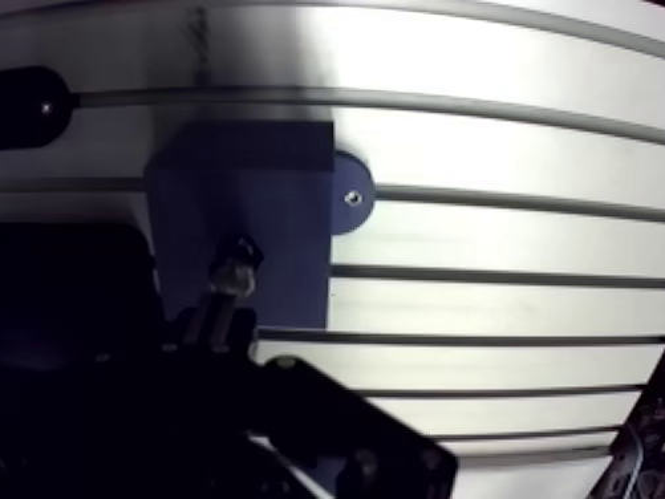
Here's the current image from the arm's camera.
1. Determine whether the point at (478,376) is positioned farther from the camera than the point at (27,199). Return JSON.
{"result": true}
2. Determine whether the point at (528,400) is positioned farther from the camera than the point at (217,52). Return JSON.
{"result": true}
3. Determine whether the point at (597,108) is positioned farther from the camera than the point at (191,256). Return JSON.
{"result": true}
